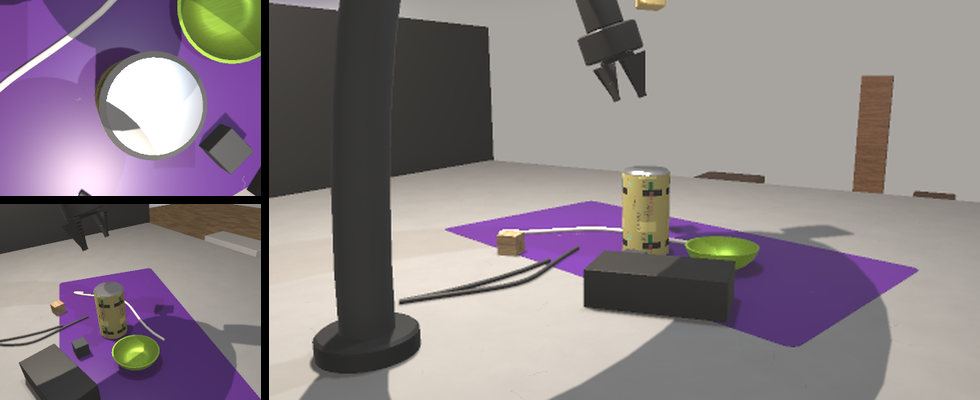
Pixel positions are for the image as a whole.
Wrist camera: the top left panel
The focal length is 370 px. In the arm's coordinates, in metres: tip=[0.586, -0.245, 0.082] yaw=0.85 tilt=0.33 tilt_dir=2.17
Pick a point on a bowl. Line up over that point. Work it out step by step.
Bowl: pixel (231, 6)
Going straight down, the gripper lands at: (121, 139)
Error right in the image ≈ 0.114 m
Error up in the image ≈ 0.101 m
Image right, in the arm's axes = (cos(yaw), sin(yaw)) = (cos(0.85), sin(0.85)) = (0.660, 0.751)
Image up, in the arm's axes = (-sin(yaw), cos(yaw)) = (-0.751, 0.660)
Move = error right × image right + error up × image up = 0.114 × (0.660, 0.751) + 0.101 × (-0.751, 0.660) = (-0.001, 0.152) m
Target = tip + move = (0.586, -0.245) + (-0.001, 0.152) = (0.585, -0.093) m
Distance to move = √((-0.001)² + 0.152²) = 0.152 m
Lined up to begin with (within 0.02 m)? 0.152 ≥ 0.02, so no
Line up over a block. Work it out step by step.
Block: pixel (225, 148)
Going straight down, the gripper lands at: (121, 139)
Error right in the image ≈ 0.100 m
Error up in the image ≈ -0.026 m
Image right, in the arm's axes = (cos(yaw), sin(yaw)) = (cos(0.85), sin(0.85)) = (0.660, 0.751)
Image up, in the arm's axes = (-sin(yaw), cos(yaw)) = (-0.751, 0.660)
Move = error right × image right + error up × image up = 0.100 × (0.660, 0.751) + (-0.026) × (-0.751, 0.660) = (0.086, 0.058) m
Target = tip + move = (0.586, -0.245) + (0.086, 0.058) = (0.672, -0.187) m
Distance to move = √(0.086² + 0.058²) = 0.104 m
Lined up to begin with (within 0.02 m)? 0.104 ≥ 0.02, so no
